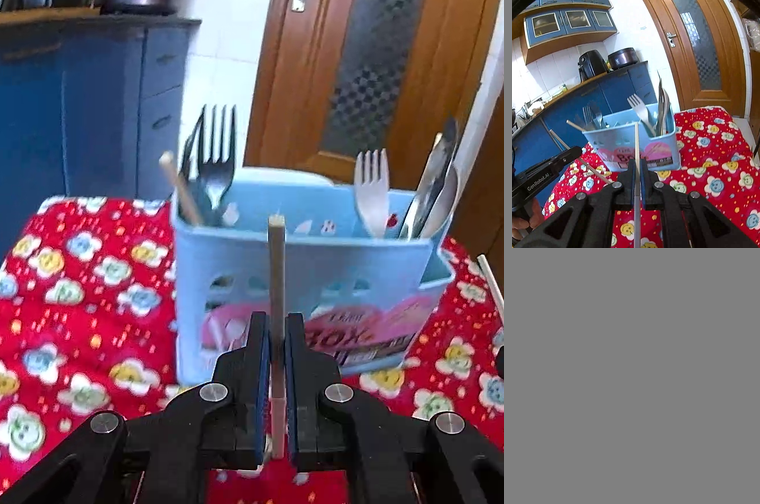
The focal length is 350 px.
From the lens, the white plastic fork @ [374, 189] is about 23.1 cm away.
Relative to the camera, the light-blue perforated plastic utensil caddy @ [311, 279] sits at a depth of 18.8 cm.
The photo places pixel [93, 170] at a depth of 83.4 cm.
